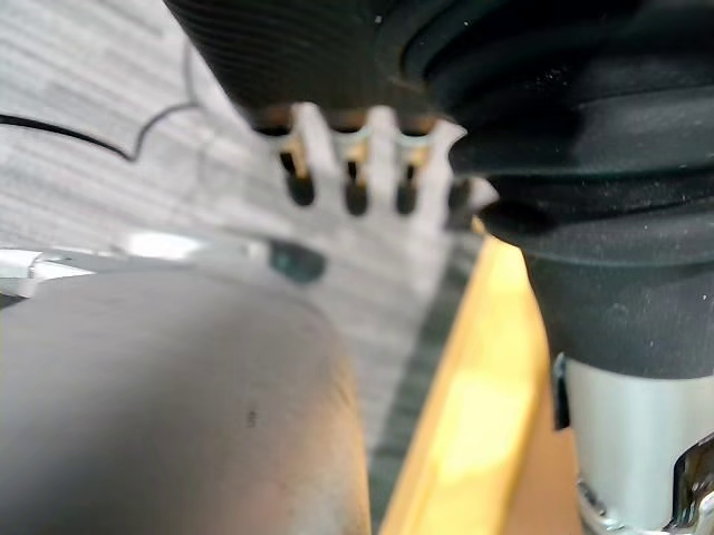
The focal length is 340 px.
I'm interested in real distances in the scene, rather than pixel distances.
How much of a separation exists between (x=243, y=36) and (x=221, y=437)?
9.7 centimetres

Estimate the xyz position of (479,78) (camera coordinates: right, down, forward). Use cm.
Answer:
(1.9, -3.3, 5.5)

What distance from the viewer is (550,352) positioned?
0.071 meters

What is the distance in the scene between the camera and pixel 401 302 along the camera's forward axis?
632mm

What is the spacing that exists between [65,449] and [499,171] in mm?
102

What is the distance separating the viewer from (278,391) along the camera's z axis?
0.111m

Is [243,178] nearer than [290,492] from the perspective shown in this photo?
No

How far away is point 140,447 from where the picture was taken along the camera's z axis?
7.8cm

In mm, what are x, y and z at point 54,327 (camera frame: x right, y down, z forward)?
(-97, 16, 104)

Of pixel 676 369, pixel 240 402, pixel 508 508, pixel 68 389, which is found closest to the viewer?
pixel 676 369

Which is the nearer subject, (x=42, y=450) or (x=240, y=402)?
(x=42, y=450)

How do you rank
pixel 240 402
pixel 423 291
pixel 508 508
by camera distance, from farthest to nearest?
pixel 423 291 > pixel 508 508 > pixel 240 402

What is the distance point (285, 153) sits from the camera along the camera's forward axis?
0.139 meters

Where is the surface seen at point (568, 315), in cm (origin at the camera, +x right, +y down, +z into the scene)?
(3.7, 0.7, 6.1)

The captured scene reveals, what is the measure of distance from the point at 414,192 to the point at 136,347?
121 millimetres

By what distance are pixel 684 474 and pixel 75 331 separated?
0.511 ft

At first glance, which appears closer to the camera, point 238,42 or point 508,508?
point 238,42

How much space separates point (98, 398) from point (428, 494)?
1.559ft

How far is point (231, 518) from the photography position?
0.239 feet

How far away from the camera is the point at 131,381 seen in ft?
0.299

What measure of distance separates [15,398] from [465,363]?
0.460m

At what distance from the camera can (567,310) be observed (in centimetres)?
6.1

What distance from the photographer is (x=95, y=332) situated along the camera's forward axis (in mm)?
109
